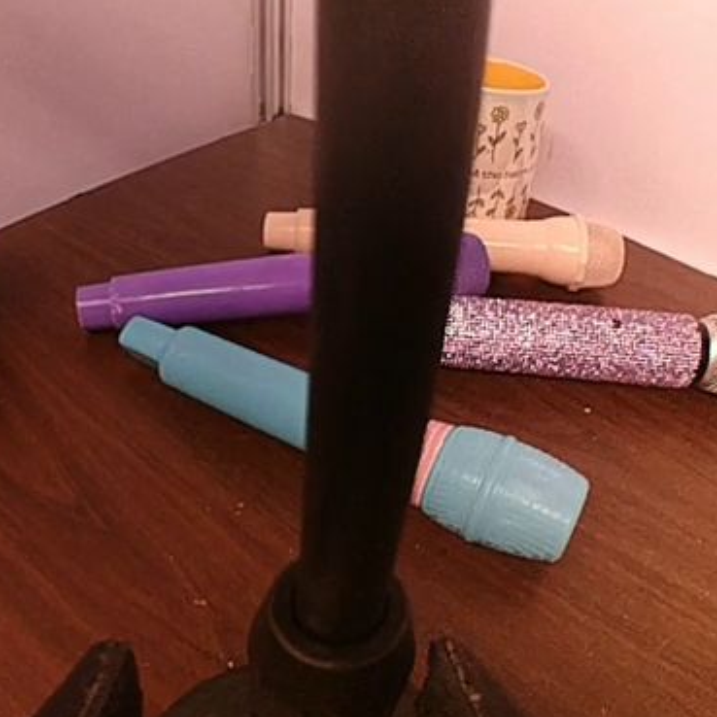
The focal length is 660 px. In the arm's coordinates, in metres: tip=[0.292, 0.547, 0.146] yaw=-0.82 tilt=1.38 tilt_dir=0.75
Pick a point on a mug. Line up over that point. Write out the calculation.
Mug: at (506, 158)
Where the gripper would land: (278, 671)
Gap right in the picture: about 0.150 m
Gap up in the picture: about 0.333 m
Picture right, in the arm's axes = (cos(yaw), sin(yaw)) = (cos(-0.82), sin(-0.82)) = (0.682, -0.731)
Picture up, in the arm's axes = (-sin(yaw), cos(yaw)) = (0.731, 0.682)
Move = gap right * picture right + gap up * picture up = 0.150 * (0.682, -0.731) + 0.333 * (0.731, 0.682) = (0.346, 0.117) m
Goal = tip + move = (0.292, 0.547) + (0.346, 0.117) = (0.638, 0.664) m
Length of the move = sqrt(0.346^2 + 0.117^2) = 0.365 m
Lined up to begin with (within 0.02 m)? 0.365 >= 0.02, so no
